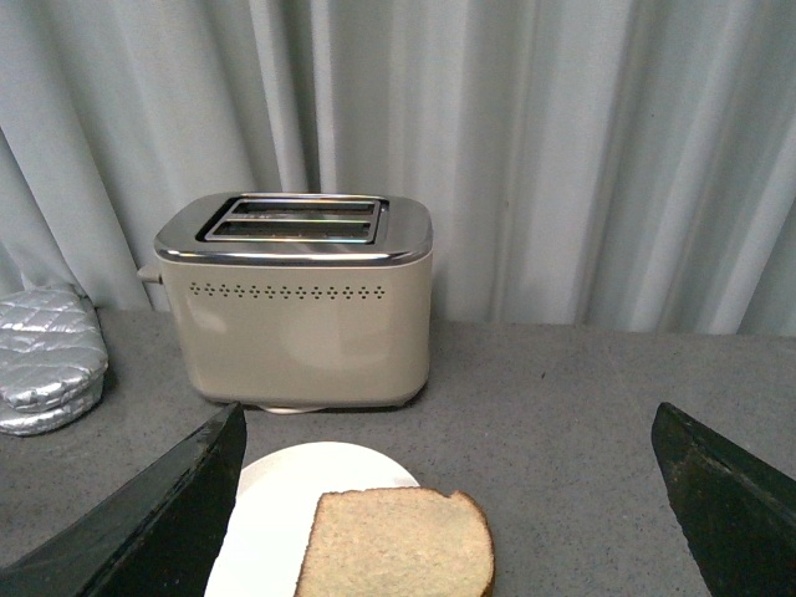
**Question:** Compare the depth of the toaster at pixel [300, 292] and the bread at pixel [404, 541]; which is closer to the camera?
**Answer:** the bread

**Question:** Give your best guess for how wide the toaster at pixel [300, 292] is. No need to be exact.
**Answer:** 24 centimetres

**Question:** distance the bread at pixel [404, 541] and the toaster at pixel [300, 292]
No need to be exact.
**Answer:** 21 centimetres

